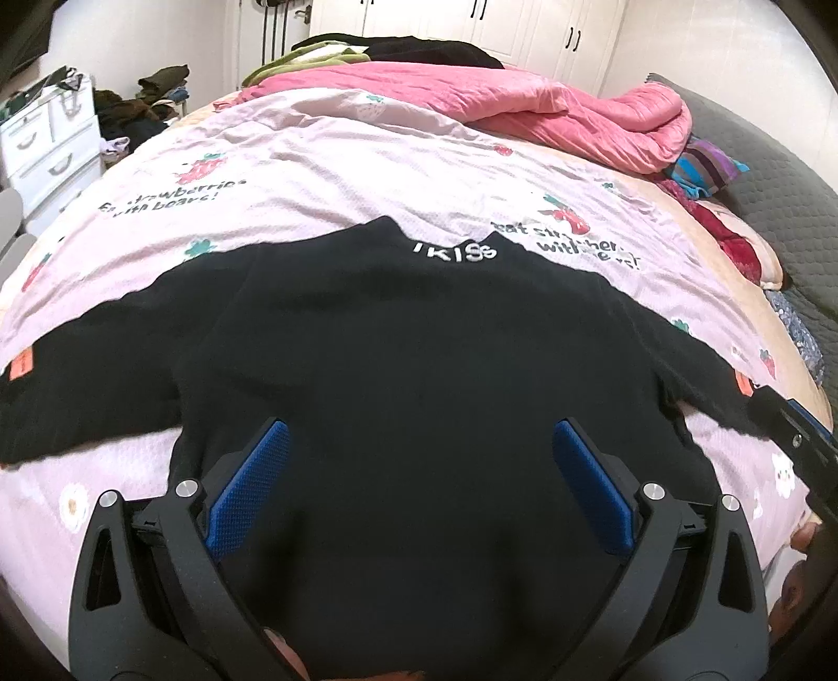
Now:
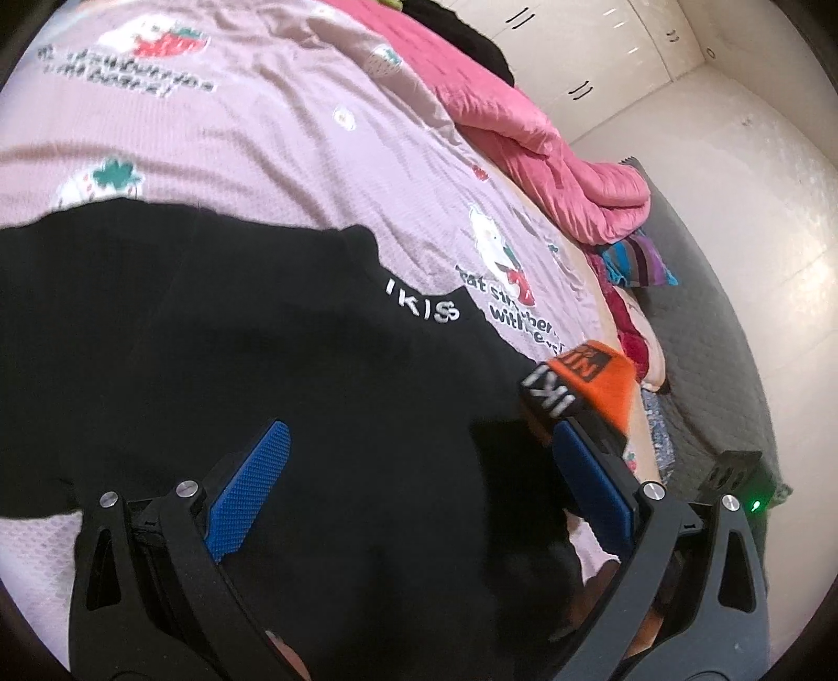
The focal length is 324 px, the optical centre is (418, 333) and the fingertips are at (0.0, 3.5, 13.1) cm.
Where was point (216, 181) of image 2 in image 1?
[268, 229]
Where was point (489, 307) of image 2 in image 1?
[536, 243]
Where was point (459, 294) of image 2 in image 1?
[492, 238]
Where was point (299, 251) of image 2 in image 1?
[334, 245]
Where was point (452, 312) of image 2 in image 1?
[488, 253]
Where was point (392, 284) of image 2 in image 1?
[420, 245]
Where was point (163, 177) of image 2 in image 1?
[232, 239]
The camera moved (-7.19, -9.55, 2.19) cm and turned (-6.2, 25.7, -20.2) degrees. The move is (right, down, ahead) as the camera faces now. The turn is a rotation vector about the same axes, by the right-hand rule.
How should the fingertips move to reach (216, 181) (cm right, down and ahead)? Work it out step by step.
In image 1: (268, 229)
Lens distortion: large, but it mostly cancels out here
Without the rotation = (268, 229) rotated by (6.2, -25.7, 20.2) degrees = (95, 38)
Disparity in y = 38 - 181 = -143 px
Pixels from centre = 38 - 333 = -295 px
Depth = (focal length * move down - pixels from centre * move ahead) / disparity = (324 * (-9.55) - (-295) * 2.19) / (-143) = (-3094.2 - (-646.05)) / (-143) = -2448.15 / (-143) = 17.1 cm
Right of the camera ≈ -13.9 cm
Down from the camera ≈ -10.4 cm
Offset = (right, down, depth) - fingertips = (-13.9, -10.4, 17.1) - (0.0, 3.5, 13.1) = (-13.9, -13.9, 4.0) cm
Between the fingers? no
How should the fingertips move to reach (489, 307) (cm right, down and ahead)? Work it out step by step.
In image 1: (536, 243)
Lens distortion: small
Without the rotation = (536, 243) rotated by (6.2, -25.7, 20.2) degrees = (418, 233)
Disparity in y = 233 - 307 = -74 px
Pixels from centre = 233 - 333 = -100 px
Depth = (focal length * move down - pixels from centre * move ahead) / disparity = (324 * (-9.55) - (-100) * 2.19) / (-74) = (-3094.2 - (-219)) / (-74) = -2875.2 / (-74) = 38.9 cm
Right of the camera ≈ 8.6 cm
Down from the camera ≈ -3.3 cm
Offset = (right, down, depth) - fingertips = (8.6, -3.3, 38.9) - (0.0, 3.5, 13.1) = (8.6, -6.8, 25.8) cm
Between the fingers? no
